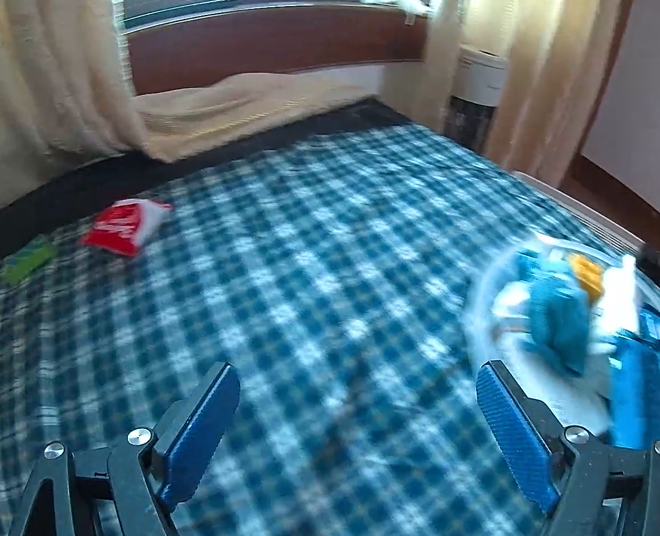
(1) What depth would a depth sensor at the camera report for the surface at <336, 15>?
a: 96 cm b: 65 cm c: 44 cm d: 141 cm
Solution: c
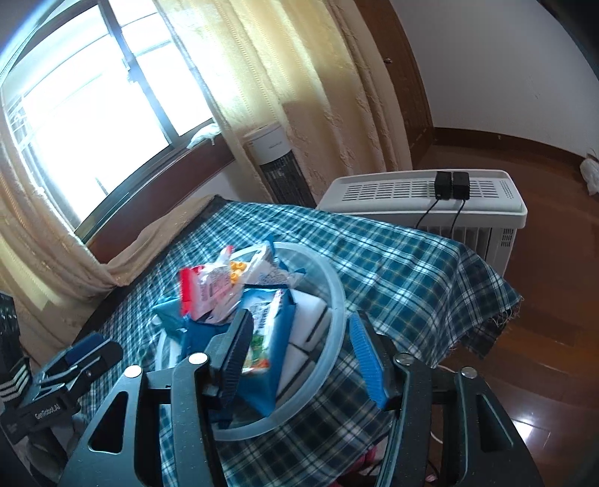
(2) What depth would a depth sensor at the camera report for the surface at <327, 199>?
a: 143 cm b: 63 cm c: 95 cm
Solution: b
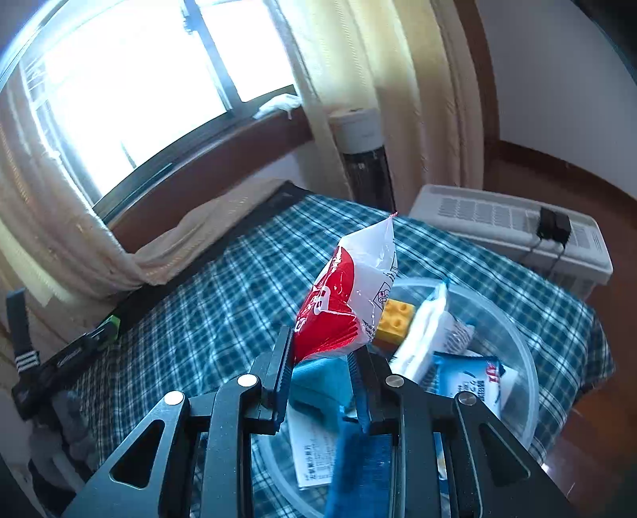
(3) What depth would a depth sensor at the camera report for the surface at <143, 144>?
a: 85 cm b: 47 cm
Solution: b
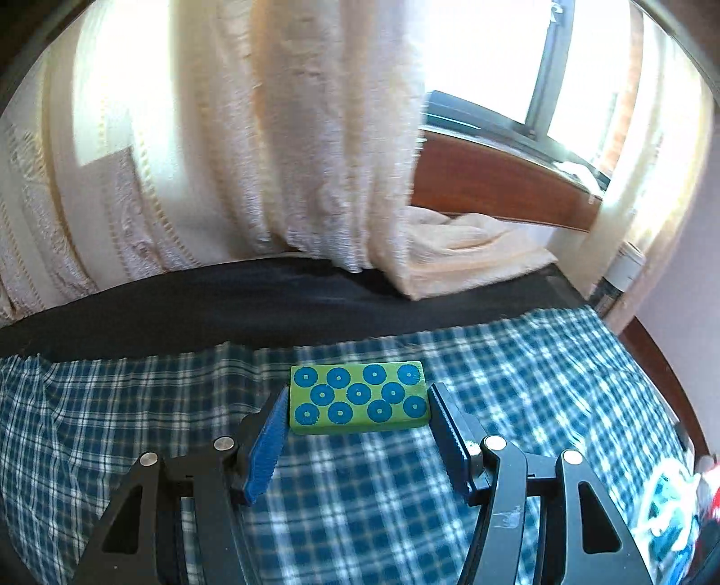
(4) What depth would a depth sensor at the camera report for the surface at <395, 522>?
a: 15 cm b: 29 cm c: 4 cm d: 8 cm
Solution: a
